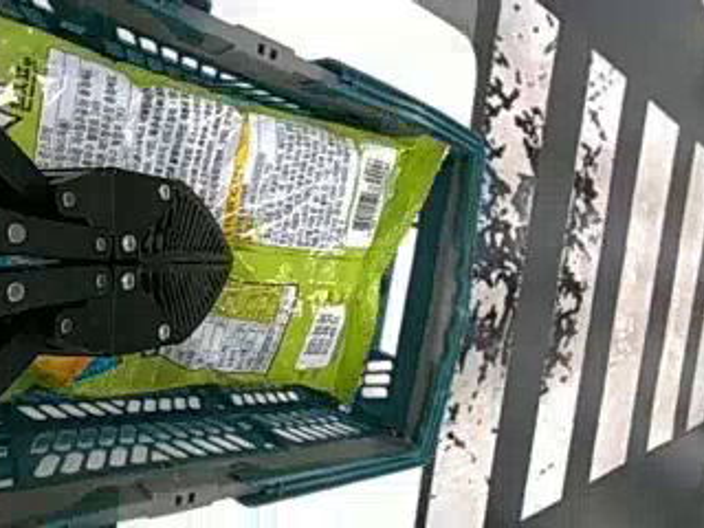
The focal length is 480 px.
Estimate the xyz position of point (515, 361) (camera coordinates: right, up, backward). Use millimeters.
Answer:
(716, -427, -2050)

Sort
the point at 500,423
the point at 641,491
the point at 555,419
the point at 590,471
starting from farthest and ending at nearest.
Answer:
the point at 641,491
the point at 590,471
the point at 555,419
the point at 500,423

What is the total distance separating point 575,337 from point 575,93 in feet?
3.91

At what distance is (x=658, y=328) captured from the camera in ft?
10.41

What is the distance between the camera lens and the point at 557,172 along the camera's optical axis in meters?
2.09

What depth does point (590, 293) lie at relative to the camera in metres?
2.43

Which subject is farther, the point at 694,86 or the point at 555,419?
the point at 694,86

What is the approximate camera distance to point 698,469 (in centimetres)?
433.1

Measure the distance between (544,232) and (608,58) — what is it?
3.191 feet

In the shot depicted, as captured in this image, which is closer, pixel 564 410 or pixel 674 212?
pixel 564 410

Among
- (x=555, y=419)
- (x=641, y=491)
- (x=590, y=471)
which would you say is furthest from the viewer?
(x=641, y=491)

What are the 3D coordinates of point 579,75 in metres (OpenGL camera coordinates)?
(1.034, 0.855, -2.105)

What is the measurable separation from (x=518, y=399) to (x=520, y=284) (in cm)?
53.0

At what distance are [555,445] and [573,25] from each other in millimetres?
2016

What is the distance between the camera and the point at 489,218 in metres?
1.81

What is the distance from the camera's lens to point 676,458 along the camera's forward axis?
12.566 feet

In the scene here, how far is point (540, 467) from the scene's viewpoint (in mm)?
2315

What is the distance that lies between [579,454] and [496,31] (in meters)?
2.23

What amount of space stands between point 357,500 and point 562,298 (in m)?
2.03

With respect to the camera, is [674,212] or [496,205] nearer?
[496,205]

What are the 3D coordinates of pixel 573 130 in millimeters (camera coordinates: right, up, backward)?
(1012, 610, -2127)

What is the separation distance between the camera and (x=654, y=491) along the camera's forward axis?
11.703 feet

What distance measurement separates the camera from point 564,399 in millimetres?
2398
